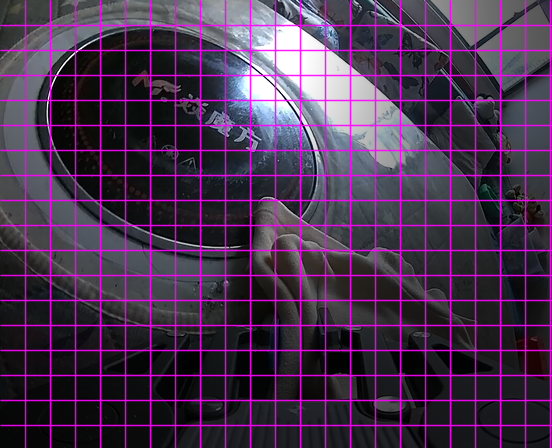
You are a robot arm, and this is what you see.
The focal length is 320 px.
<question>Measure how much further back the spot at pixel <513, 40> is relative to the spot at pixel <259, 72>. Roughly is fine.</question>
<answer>168 cm.</answer>
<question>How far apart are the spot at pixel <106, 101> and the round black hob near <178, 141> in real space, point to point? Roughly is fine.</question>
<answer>7 cm.</answer>
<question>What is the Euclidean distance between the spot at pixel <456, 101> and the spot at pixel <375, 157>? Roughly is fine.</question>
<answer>207 cm.</answer>
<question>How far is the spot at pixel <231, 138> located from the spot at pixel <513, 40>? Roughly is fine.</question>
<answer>340 cm.</answer>
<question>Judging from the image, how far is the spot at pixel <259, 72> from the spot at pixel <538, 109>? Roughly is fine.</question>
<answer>320 cm.</answer>
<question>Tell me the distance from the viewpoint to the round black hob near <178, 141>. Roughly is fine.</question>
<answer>23 cm.</answer>
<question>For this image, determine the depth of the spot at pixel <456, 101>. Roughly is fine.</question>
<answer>189 cm.</answer>
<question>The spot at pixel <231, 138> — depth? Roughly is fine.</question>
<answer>26 cm.</answer>
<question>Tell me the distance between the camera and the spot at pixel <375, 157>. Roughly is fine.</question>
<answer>39 cm.</answer>
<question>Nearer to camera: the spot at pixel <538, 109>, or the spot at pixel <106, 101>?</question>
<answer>The spot at pixel <106, 101>.</answer>
